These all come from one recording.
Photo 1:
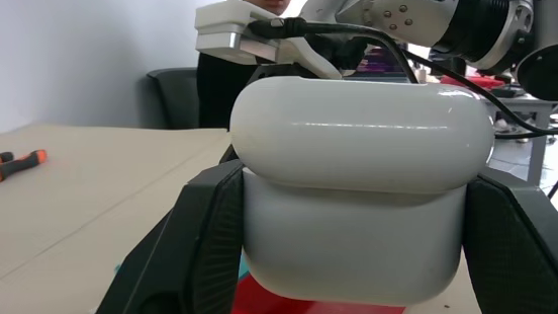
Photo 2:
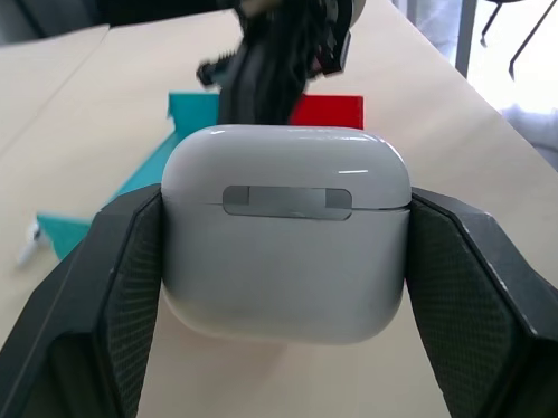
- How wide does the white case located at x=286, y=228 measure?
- 4.9 cm
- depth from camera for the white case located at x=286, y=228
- 8.7 cm
